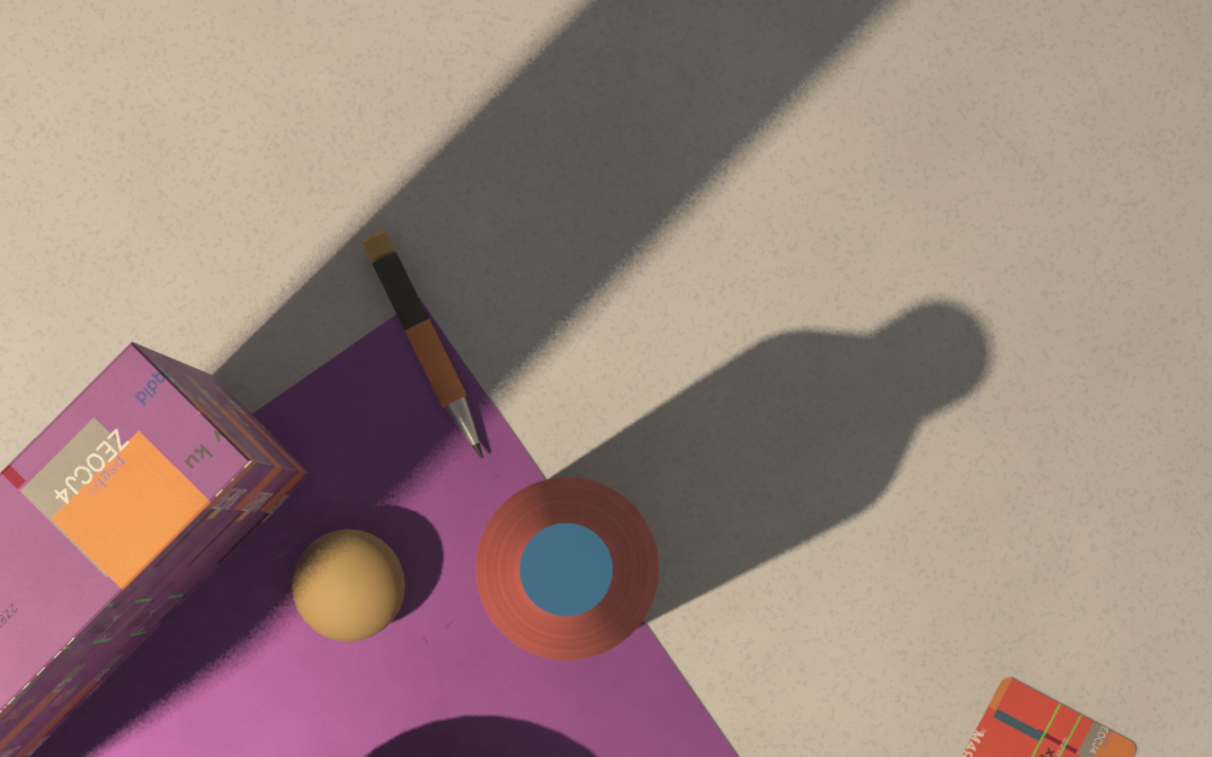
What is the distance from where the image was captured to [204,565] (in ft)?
5.467

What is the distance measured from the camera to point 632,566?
1599 millimetres

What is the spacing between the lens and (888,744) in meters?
1.737

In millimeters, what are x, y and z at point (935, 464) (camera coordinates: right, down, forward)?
(118, 31, 1741)

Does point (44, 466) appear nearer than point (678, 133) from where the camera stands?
Yes

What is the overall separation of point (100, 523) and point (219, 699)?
0.991 feet

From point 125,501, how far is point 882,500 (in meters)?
0.382

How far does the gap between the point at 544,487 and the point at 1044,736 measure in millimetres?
235

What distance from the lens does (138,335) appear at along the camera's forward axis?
174.2 cm

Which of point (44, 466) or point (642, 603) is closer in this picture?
point (44, 466)

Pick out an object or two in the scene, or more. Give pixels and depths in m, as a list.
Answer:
- ball (347, 585): 1.699 m
- bottle (567, 569): 1.564 m

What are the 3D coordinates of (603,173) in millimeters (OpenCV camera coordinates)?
(-1, -73, 1744)

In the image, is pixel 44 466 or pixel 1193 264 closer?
pixel 44 466

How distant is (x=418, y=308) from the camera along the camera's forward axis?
173.3cm

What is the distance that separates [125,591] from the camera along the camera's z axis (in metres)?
1.459

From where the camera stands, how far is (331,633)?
5.607 feet

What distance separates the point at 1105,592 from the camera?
1739mm

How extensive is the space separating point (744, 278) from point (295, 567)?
19.1 centimetres
